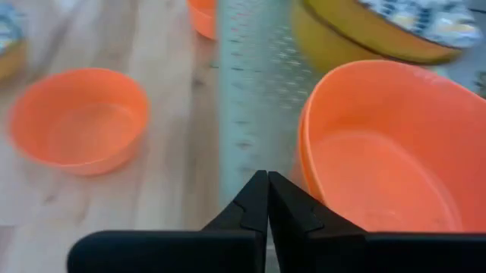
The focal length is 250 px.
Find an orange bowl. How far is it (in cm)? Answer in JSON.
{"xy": [80, 112], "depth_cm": 27.8}
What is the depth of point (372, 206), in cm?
11.9
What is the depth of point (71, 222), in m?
0.222
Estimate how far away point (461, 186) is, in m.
0.126
